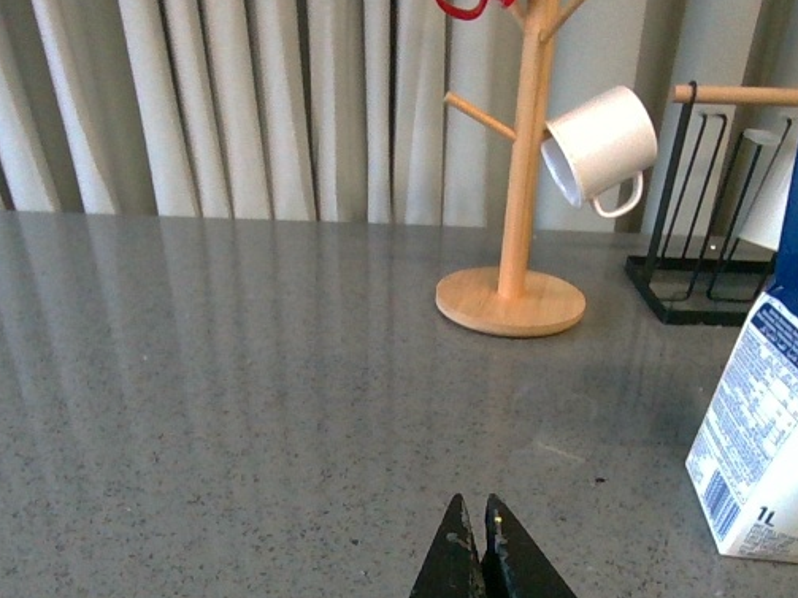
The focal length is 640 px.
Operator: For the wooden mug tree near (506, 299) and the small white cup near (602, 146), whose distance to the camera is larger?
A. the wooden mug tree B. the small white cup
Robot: A
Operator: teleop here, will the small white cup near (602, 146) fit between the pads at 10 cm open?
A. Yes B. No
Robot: A
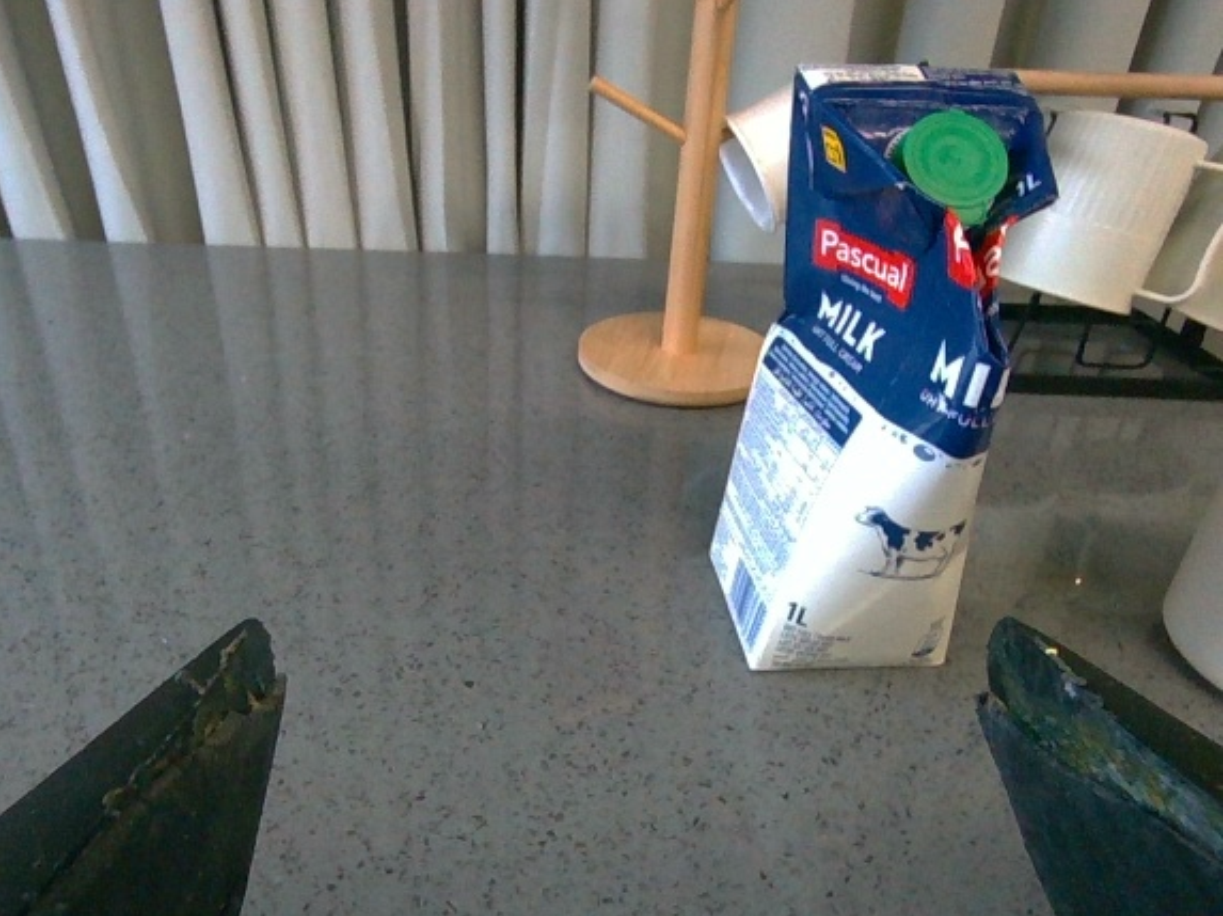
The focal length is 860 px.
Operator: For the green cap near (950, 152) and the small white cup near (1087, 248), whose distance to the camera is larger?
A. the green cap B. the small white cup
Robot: B
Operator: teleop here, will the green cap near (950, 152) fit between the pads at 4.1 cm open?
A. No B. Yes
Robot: B
